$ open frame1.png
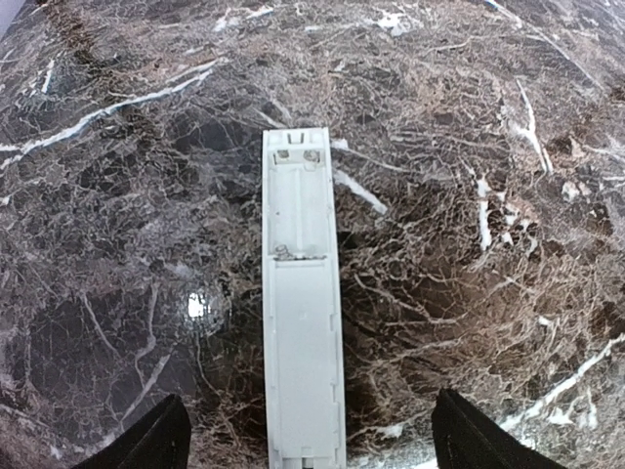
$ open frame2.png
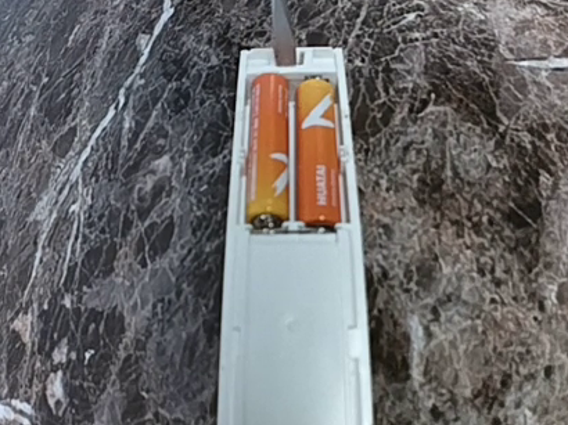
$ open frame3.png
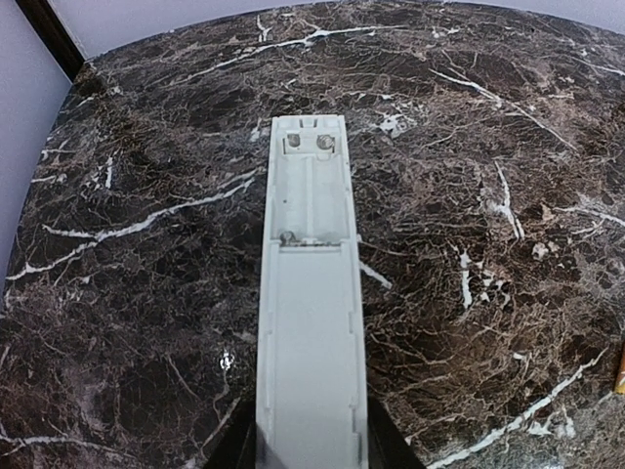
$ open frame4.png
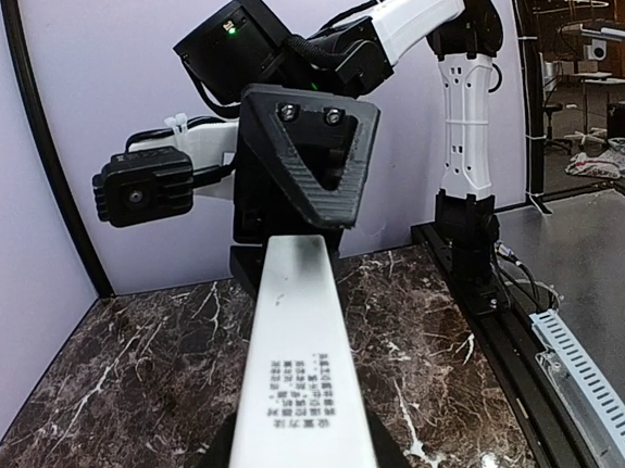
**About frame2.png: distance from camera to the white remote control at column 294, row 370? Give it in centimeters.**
8.5

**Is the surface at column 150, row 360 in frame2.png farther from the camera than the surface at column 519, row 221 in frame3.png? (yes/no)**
no

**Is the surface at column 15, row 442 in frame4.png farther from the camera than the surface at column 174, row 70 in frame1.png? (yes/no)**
yes

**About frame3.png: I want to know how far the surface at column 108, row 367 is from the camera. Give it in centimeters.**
20.7

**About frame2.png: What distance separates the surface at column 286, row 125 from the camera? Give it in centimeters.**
11.6

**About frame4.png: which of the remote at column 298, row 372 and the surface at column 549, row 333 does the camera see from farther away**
surface at column 549, row 333

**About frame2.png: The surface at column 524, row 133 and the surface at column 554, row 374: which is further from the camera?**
surface at column 524, row 133

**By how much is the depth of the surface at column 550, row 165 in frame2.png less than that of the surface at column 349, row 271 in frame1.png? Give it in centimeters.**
3.6

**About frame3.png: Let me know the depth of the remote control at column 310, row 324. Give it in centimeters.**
8.8

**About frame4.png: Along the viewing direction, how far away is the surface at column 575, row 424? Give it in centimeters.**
28.7

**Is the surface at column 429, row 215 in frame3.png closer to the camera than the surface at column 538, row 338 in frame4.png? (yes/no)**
yes

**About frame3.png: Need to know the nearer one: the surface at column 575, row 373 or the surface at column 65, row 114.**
surface at column 575, row 373

